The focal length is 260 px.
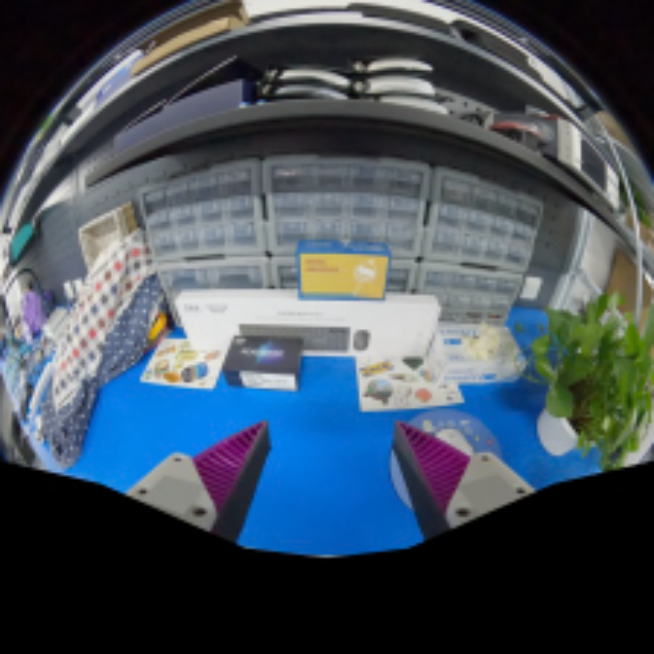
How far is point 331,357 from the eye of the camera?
530mm

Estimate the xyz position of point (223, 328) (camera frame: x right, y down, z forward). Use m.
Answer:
(-0.215, 0.005, 0.497)

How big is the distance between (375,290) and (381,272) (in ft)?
0.114

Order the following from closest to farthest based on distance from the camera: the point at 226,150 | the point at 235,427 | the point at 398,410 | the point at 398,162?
the point at 398,162 → the point at 235,427 → the point at 398,410 → the point at 226,150

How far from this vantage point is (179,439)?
366mm

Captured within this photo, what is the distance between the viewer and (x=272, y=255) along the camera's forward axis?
18.37 inches

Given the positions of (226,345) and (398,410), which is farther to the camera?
(226,345)

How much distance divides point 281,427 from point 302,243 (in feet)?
1.031

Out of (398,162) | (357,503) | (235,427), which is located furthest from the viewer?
(235,427)

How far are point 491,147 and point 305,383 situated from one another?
1.684 feet

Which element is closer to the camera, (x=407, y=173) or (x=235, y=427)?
(x=407, y=173)

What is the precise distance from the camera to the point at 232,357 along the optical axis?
1.503 feet

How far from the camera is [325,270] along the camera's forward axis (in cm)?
40.8

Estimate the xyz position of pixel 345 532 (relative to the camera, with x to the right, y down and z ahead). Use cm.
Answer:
(2.5, 28.8, 26.5)

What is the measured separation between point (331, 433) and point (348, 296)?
0.769ft

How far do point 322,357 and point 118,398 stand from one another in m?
0.491

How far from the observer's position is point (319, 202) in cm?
39.9

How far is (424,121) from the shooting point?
7.84 inches

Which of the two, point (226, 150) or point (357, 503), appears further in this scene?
point (226, 150)

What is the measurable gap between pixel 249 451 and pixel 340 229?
0.398 m

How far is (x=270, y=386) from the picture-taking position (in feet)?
1.503

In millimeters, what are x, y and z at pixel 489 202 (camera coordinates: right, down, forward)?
(300, -229, 362)

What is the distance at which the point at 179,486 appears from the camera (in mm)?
72
